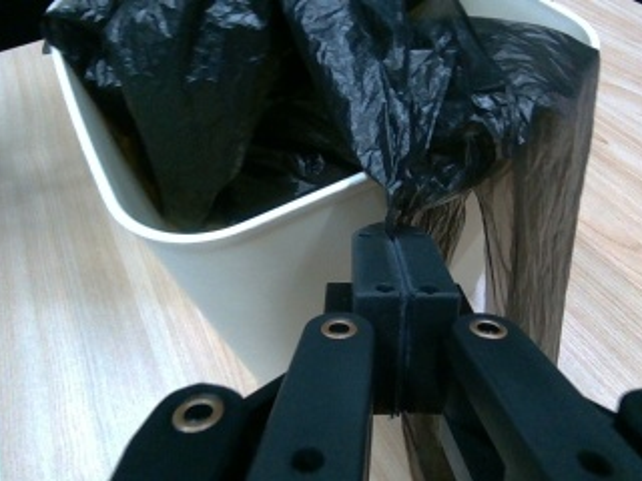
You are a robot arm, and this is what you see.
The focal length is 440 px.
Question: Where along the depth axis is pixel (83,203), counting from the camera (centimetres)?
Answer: Looks like 31.2 centimetres.

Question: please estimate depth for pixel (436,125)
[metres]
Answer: That's 0.095 metres.

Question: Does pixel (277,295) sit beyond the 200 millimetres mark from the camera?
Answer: nope

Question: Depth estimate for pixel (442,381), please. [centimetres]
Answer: Around 7.8 centimetres.

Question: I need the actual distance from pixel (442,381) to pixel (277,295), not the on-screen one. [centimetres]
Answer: It comes to 5.7 centimetres.

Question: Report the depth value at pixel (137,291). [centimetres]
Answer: 26.4 centimetres or so.

